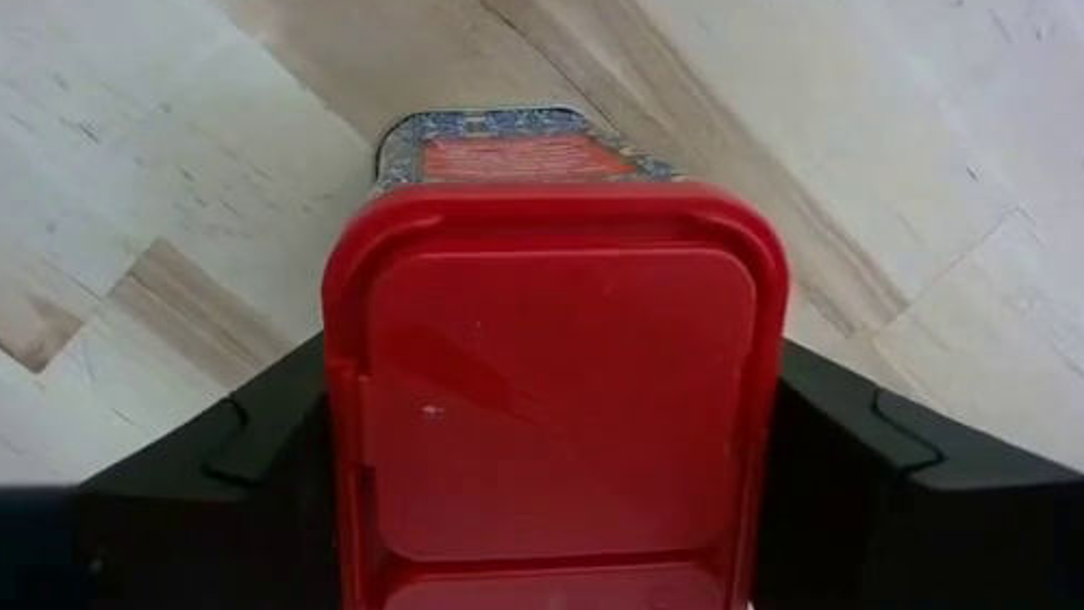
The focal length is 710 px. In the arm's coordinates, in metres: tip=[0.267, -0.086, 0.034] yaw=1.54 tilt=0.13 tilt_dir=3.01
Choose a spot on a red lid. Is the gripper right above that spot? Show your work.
Red lid: at (550, 378)
Where the gripper would land: (544, 339)
Offset right in the picture ≈ -0.003 m
Offset up in the picture ≈ 0.011 m (measured in the arm's xy plane; from this camera angle, the point appears below the landing spot)
Picture right, in the arm's axes = (cos(yaw), sin(yaw)) = (cos(1.54), sin(1.54)) = (0.031, 1.000)
Picture up, in the arm's axes = (-sin(yaw), cos(yaw)) = (-1.000, 0.031)
Move = offset right × picture right + offset up × picture up = -0.003 × (0.031, 1.000) + 0.011 × (-1.000, 0.031) = (-0.011, -0.003) m
New position = tip + move = (0.267, -0.086) + (-0.011, -0.003) = (0.256, -0.089) m
Distance to move = √((-0.011)² + (-0.003)²) = 0.011 m
Lined up (within 0.02 m)? 0.011 < 0.02, so yes
